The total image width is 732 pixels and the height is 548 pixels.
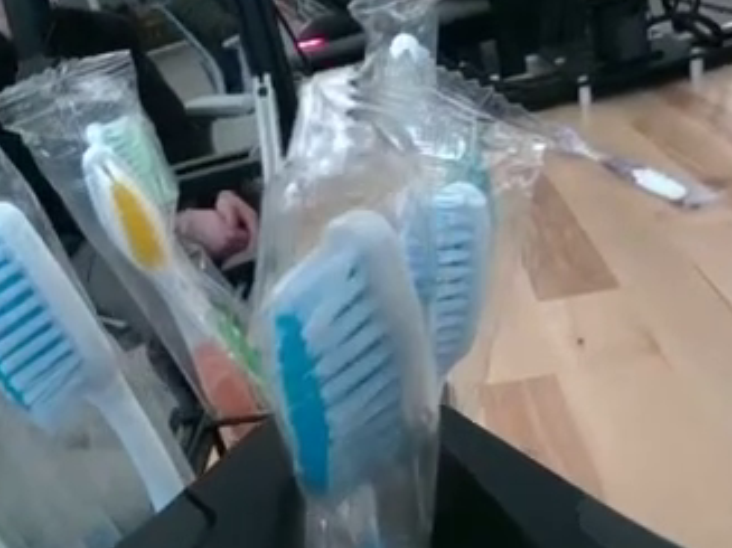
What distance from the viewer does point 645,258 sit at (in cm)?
44.2

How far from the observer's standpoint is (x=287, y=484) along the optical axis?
0.078 m

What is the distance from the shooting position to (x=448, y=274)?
97 millimetres

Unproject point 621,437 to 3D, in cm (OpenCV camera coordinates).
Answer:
(10.6, 6.9, 31.2)

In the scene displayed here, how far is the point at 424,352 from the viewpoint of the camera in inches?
3.30

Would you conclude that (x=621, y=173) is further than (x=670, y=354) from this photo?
Yes

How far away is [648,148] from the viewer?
59.1 centimetres

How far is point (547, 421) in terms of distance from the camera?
1.085 ft

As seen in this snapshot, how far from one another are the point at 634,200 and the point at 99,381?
0.470 meters

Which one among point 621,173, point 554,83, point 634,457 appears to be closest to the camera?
point 634,457

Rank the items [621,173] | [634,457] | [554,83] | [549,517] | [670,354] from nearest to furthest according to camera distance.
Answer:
1. [549,517]
2. [634,457]
3. [670,354]
4. [621,173]
5. [554,83]

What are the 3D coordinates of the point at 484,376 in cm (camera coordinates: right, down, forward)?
(5.9, 5.2, 37.1)

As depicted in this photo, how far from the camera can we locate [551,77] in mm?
761

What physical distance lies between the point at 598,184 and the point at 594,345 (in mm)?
210

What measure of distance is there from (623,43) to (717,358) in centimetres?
50.2

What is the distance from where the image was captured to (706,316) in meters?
0.376

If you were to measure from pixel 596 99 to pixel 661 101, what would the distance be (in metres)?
0.064

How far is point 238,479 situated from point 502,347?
326mm

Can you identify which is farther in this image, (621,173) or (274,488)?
(621,173)

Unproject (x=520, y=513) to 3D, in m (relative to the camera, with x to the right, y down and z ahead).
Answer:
(0.015, 0.023, 0.071)

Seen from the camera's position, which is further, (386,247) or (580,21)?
(580,21)

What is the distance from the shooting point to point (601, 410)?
0.329 m

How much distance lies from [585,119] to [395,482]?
2.161ft
